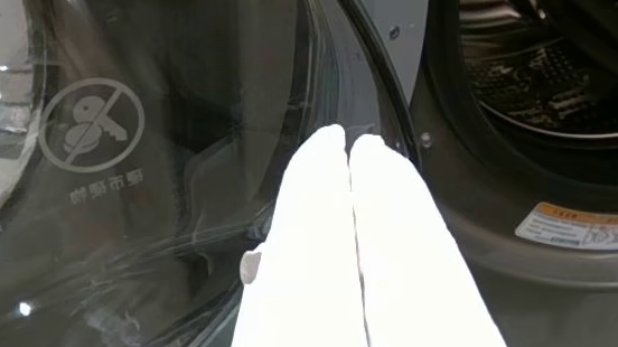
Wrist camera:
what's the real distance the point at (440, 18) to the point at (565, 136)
About 24.7 centimetres, straight-line.
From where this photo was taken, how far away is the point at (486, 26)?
102.1 centimetres.
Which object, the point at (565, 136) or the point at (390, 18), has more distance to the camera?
It's the point at (565, 136).
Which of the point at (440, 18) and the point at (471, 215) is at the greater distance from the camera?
The point at (471, 215) is deeper.
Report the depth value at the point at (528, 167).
59.1 centimetres.
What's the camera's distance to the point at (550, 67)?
It's roughly 99.3 centimetres from the lens.
